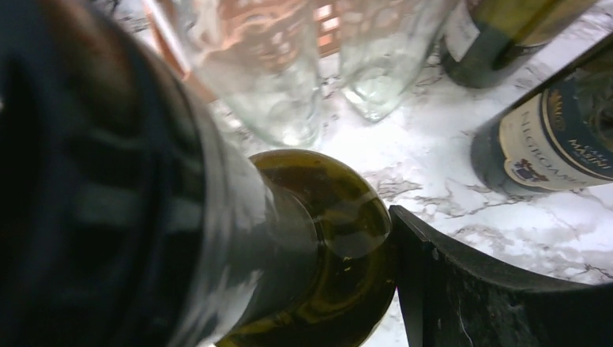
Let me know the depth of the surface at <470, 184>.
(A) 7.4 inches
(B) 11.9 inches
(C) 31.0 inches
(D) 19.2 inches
B
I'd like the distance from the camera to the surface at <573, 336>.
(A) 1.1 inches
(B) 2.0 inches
B
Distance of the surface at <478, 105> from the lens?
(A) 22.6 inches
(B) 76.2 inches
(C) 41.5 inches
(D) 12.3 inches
D
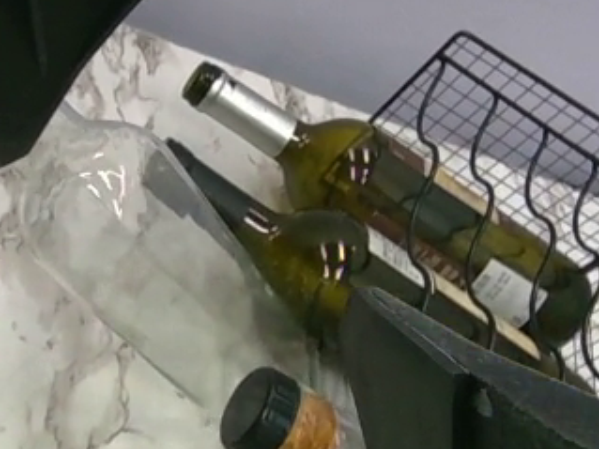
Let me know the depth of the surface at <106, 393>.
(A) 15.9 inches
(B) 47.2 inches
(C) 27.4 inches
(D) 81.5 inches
A
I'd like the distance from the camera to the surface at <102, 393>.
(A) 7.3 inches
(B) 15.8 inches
B
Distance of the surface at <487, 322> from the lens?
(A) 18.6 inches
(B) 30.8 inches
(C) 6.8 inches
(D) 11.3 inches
A
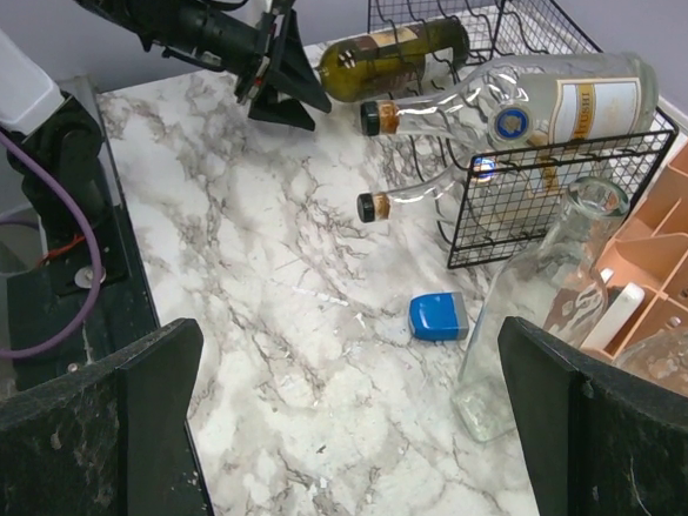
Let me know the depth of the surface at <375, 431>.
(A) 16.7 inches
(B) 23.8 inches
A
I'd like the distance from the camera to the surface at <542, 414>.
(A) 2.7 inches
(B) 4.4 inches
B
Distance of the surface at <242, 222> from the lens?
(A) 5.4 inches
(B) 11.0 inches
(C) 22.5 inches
C
